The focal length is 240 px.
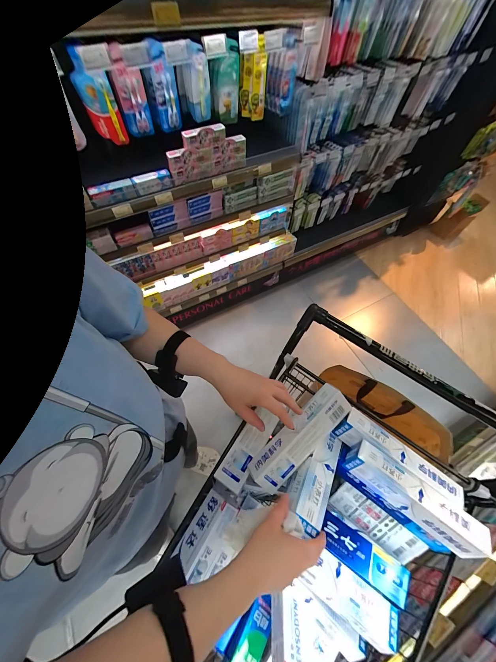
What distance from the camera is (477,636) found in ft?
1.65

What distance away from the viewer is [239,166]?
1.04m

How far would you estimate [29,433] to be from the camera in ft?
0.66

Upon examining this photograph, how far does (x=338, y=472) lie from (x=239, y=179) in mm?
1153

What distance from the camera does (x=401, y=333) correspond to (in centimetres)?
190.2

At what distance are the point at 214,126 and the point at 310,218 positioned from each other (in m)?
1.08

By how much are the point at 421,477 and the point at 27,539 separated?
54.2 cm

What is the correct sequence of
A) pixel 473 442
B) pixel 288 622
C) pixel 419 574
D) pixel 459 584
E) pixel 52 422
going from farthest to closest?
pixel 473 442
pixel 419 574
pixel 459 584
pixel 288 622
pixel 52 422

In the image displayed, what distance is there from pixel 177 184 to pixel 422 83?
5.606 ft

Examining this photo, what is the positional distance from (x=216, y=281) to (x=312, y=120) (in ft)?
3.15

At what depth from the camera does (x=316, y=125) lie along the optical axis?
1.25 metres

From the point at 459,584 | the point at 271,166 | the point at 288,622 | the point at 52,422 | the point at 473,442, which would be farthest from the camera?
the point at 473,442

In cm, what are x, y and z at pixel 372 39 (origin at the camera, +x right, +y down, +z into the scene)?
(67.2, -157.4, 131.5)

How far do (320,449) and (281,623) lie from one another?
1.012ft

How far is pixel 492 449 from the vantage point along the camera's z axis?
1152 millimetres

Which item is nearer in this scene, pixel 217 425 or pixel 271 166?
pixel 271 166

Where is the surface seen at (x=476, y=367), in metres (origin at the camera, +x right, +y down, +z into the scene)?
(1.732, 0.276, 1.839)

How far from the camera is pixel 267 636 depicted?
470 millimetres

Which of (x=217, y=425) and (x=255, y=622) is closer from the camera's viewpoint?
(x=255, y=622)

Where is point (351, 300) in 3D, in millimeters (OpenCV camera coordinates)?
(844, -249, 1980)

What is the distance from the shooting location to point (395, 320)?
190.9 centimetres

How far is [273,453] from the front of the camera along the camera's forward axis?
445 mm

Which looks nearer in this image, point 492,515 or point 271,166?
point 492,515
